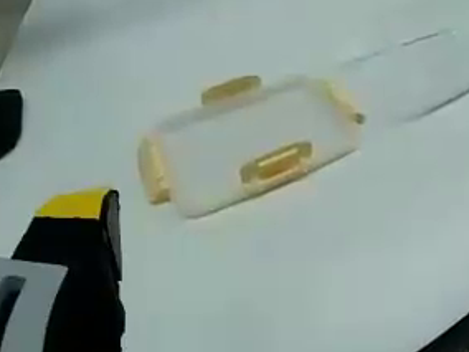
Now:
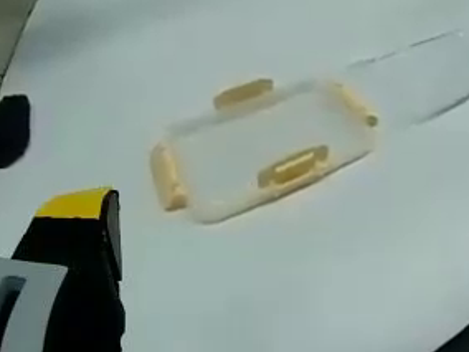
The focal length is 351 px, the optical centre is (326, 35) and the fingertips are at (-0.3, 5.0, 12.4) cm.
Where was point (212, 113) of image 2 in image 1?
[199, 108]
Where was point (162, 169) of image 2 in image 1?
[149, 163]
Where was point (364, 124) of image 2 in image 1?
[350, 122]
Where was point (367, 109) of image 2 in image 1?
[354, 107]
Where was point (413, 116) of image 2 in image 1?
[402, 114]
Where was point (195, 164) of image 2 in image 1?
[181, 159]
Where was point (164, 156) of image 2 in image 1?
[151, 151]
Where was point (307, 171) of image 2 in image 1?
[292, 166]
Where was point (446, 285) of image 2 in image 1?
[434, 282]
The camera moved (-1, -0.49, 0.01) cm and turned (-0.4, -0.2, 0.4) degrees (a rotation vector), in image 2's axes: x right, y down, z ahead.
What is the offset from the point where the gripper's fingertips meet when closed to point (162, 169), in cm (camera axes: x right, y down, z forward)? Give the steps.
Same point in image 1: (149, 163)
Lens distortion: too large to triangulate
Estimated depth ≈ 25.6 cm
Right of the camera ≈ -13.7 cm
Down from the camera ≈ 11.3 cm
From the fingertips = (right, down, depth) - fingertips = (-13.7, 11.3, 25.6) - (-0.3, 5.0, 12.4) = (-13.4, 6.3, 13.2) cm
Is that point where the fingertips would close? no
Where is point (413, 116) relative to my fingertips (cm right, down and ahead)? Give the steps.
Same point in image 1: (402, 114)
Lens distortion: small
With the camera's turn undone = (402, 114) rotated by (0.4, 0.2, -0.4) degrees = (404, 111)
Parallax in x = 404 - 413 = -9 px, too small to triangulate
Estimated depth ≈ 33.8 cm
Right of the camera ≈ 8.8 cm
Down from the camera ≈ 8.2 cm
From the fingertips = (right, down, depth) - fingertips = (8.8, 8.2, 33.8) - (-0.3, 5.0, 12.4) = (9.1, 3.2, 21.4) cm
Is that point where the fingertips would close? no
